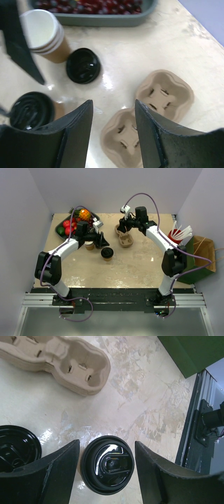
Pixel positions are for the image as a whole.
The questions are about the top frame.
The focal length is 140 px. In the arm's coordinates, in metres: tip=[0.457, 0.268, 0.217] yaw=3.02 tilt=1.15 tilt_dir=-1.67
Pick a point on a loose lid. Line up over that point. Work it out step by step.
Loose lid: pixel (83, 65)
Spot straight below the gripper: (117, 113)
Offset right in the image: about -0.088 m
Offset up in the image: about 0.124 m
Image right, in the arm's axes = (cos(yaw), sin(yaw)) = (cos(3.02), sin(3.02)) = (-0.993, 0.121)
Image up, in the arm's axes = (-sin(yaw), cos(yaw)) = (-0.121, -0.993)
Move = offset right * image right + offset up * image up = -0.088 * (-0.993, 0.121) + 0.124 * (-0.121, -0.993) = (0.072, -0.134) m
Target = tip + move = (0.457, 0.268) + (0.072, -0.134) = (0.529, 0.134) m
Distance to move = sqrt(0.072^2 + (-0.134)^2) = 0.152 m
Lined up before moving (within 0.02 m)? 0.152 >= 0.02, so no
